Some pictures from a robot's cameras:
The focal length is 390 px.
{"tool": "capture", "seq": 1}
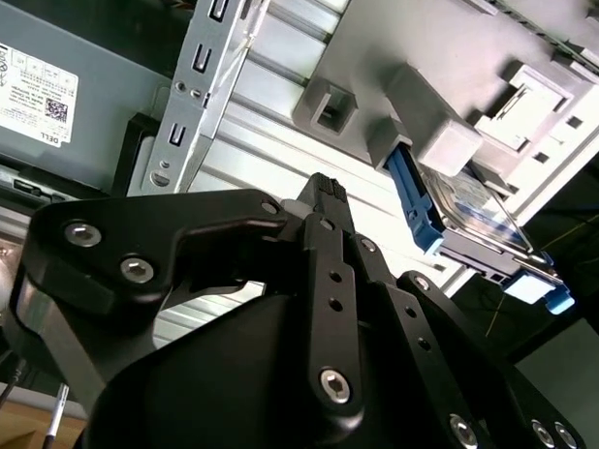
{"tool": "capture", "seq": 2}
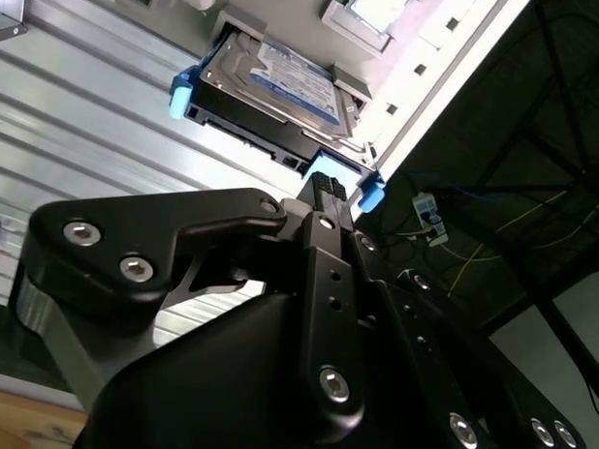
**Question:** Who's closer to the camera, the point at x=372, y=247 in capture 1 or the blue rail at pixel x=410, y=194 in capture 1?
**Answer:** point at x=372, y=247 in capture 1

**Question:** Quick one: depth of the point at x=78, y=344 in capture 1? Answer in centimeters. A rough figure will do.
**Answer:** 7

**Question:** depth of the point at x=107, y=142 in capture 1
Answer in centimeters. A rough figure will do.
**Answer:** 20

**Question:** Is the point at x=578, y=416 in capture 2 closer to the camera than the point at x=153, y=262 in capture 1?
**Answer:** nope

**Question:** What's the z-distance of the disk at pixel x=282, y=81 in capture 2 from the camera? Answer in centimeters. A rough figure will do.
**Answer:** 23

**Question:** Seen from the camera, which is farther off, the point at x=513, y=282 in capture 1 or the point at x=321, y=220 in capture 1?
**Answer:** point at x=513, y=282 in capture 1

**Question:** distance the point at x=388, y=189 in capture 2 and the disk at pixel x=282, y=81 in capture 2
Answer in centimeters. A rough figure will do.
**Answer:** 116

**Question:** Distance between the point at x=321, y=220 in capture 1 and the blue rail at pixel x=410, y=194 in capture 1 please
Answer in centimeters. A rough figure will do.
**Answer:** 16

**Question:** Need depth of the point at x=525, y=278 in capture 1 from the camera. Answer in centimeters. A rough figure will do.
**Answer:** 25

